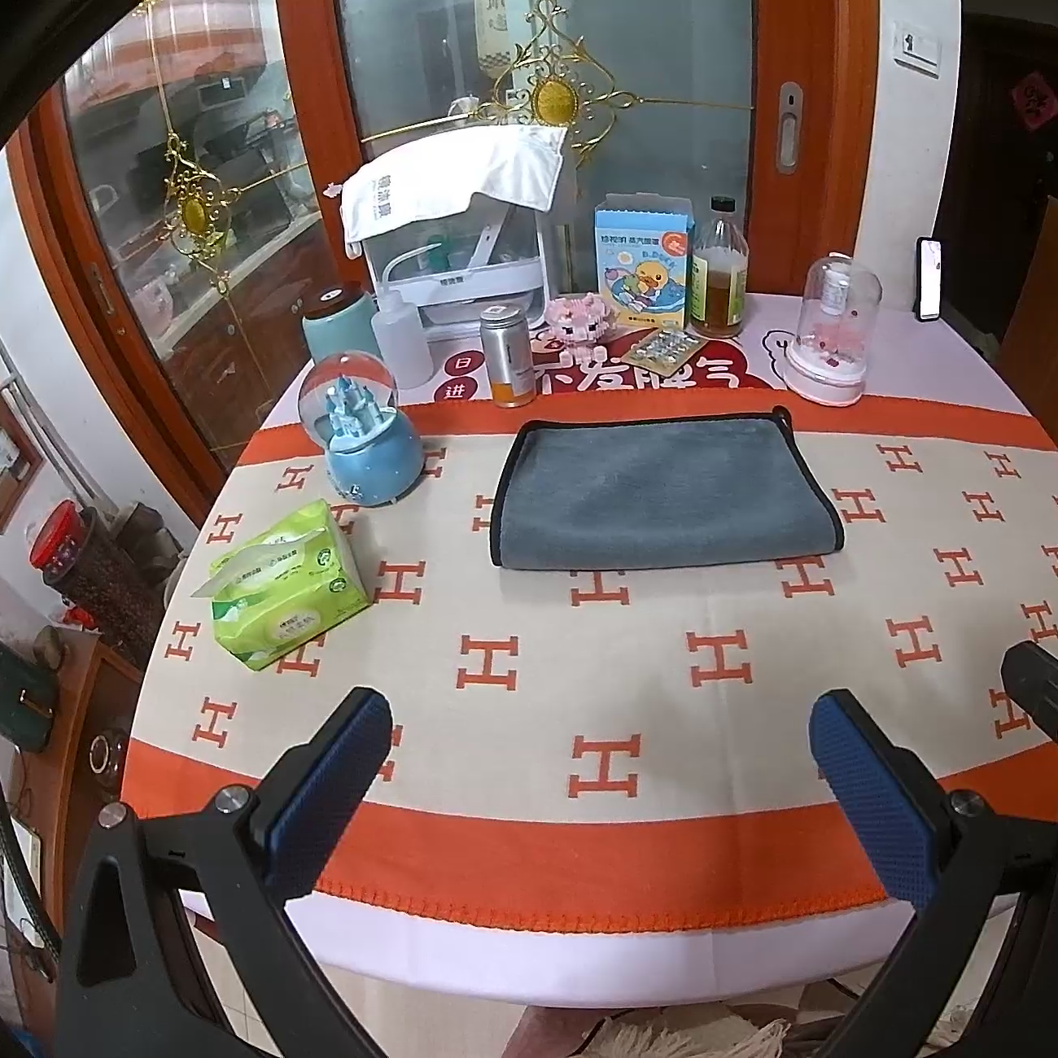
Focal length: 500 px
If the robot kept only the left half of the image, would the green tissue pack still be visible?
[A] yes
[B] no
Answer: A
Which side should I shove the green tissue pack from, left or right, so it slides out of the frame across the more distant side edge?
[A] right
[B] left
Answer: B
